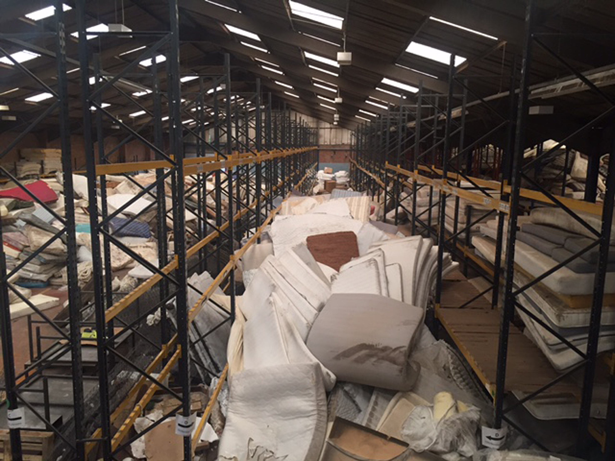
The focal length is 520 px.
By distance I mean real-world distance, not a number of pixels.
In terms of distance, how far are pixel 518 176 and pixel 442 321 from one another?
128 inches

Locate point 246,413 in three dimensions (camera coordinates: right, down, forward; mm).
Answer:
(-710, 2114, 6066)

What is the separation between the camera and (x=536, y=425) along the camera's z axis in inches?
210

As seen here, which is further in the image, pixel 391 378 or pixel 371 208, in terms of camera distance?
pixel 371 208

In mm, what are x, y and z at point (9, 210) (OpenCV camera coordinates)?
(-8004, -527, 14109)

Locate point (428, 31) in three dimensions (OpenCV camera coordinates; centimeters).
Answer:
(206, -339, 891)

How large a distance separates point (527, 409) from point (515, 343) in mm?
1085

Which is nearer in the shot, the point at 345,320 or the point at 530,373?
the point at 530,373

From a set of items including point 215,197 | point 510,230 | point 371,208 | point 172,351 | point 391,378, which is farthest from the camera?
point 371,208

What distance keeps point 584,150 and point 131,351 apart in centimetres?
697

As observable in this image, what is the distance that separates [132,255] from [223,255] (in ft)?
25.1

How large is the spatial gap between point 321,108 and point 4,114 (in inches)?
732

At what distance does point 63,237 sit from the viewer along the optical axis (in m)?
12.6

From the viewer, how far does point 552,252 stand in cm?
530

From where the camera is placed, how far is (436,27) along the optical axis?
8.58m

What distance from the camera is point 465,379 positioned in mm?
6660

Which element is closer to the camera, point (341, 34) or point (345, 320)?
point (345, 320)

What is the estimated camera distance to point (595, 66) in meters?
6.29

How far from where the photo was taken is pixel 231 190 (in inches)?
372

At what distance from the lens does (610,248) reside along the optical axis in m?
4.77

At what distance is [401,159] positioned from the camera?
15.5m

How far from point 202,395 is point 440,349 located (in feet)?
11.0

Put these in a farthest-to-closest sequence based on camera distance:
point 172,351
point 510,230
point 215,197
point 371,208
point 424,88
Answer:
1. point 371,208
2. point 424,88
3. point 215,197
4. point 172,351
5. point 510,230
